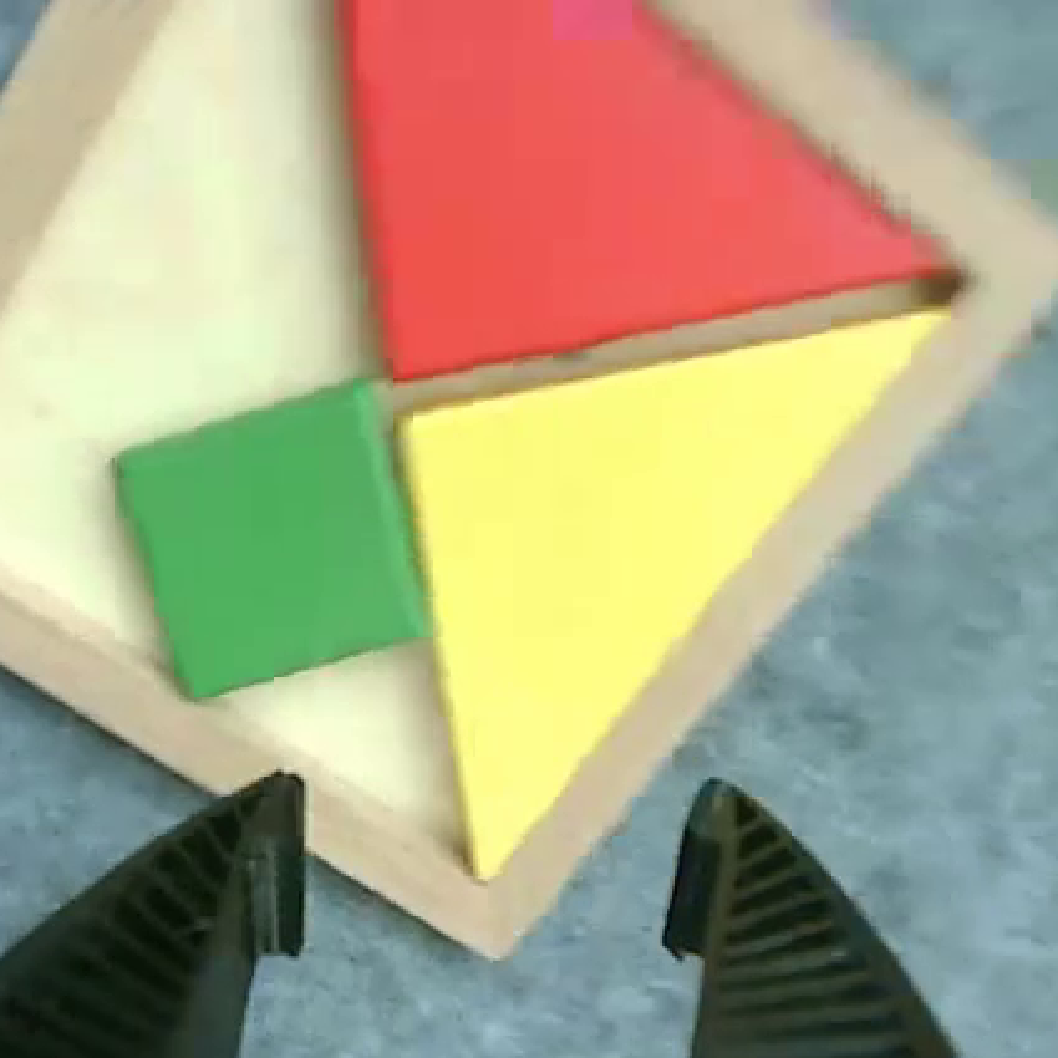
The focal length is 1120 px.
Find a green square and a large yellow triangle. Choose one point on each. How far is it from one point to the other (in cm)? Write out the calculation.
Green square: pixel (267, 516), depth ~ 14.6 cm
Large yellow triangle: pixel (588, 511), depth ~ 14.6 cm
Gap across the image ~ 4.2 cm
Depth gap = 14.6 - 14.6 = 0.0 cm
Straight-line distance = sqrt(gap across the image**2 + depth gap**2) = sqrt(4.2**2 + 0.0**2) = 4.2 cm
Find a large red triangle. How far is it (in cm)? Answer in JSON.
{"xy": [578, 187], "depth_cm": 13.3}
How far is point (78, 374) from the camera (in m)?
0.149
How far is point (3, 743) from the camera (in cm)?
16.7
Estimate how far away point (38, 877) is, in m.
0.173
